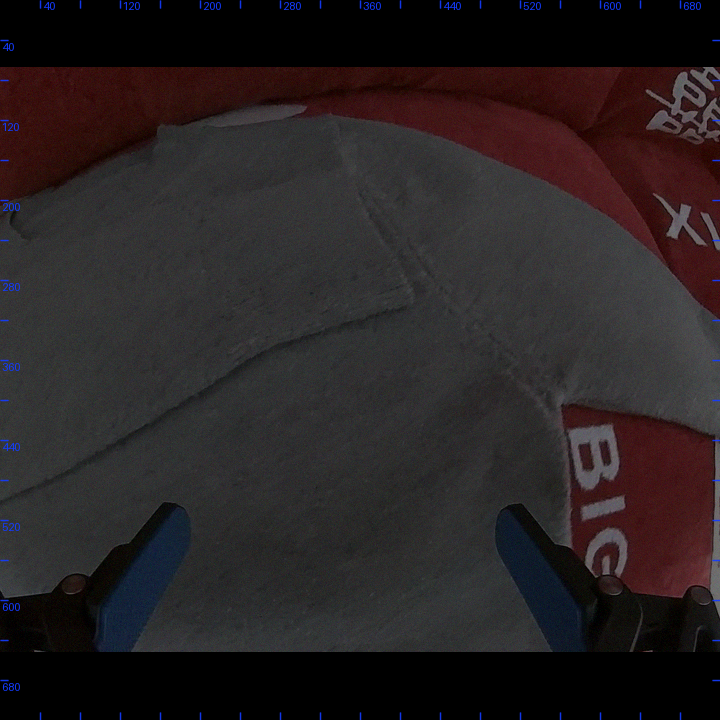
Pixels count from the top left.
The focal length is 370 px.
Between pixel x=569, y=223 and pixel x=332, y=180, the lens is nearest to pixel x=332, y=180.
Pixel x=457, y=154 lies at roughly 197 millimetres from the camera.
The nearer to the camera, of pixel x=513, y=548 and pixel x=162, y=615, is pixel x=513, y=548.
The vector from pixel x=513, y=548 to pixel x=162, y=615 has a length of 140 millimetres.
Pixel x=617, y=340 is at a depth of 183 millimetres.
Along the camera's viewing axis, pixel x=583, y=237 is 204 millimetres out.
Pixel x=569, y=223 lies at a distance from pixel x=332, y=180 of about 155 millimetres.
